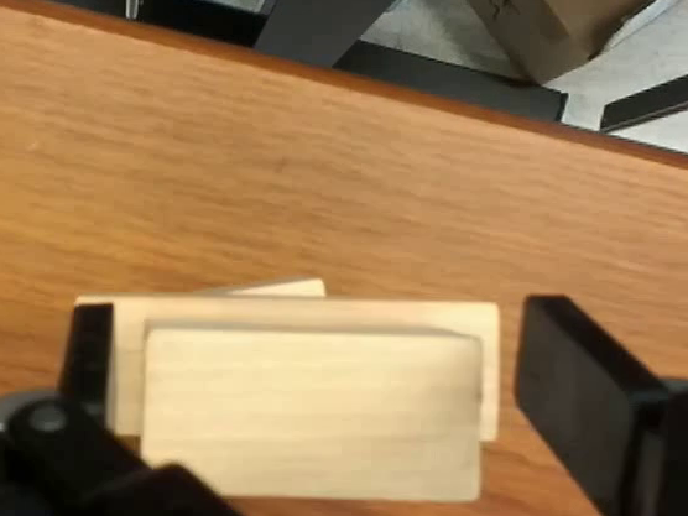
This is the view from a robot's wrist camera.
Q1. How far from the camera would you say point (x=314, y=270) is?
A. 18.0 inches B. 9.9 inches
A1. B. 9.9 inches

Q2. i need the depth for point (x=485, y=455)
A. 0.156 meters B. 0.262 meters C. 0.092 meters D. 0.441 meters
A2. B. 0.262 meters

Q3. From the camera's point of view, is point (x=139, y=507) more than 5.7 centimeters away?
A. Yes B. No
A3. A. Yes

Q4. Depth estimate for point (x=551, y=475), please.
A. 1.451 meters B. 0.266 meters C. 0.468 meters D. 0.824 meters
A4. B. 0.266 meters

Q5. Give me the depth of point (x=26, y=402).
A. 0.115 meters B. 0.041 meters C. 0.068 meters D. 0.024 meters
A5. A. 0.115 meters

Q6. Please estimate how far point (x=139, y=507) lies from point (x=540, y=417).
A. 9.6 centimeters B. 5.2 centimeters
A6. A. 9.6 centimeters

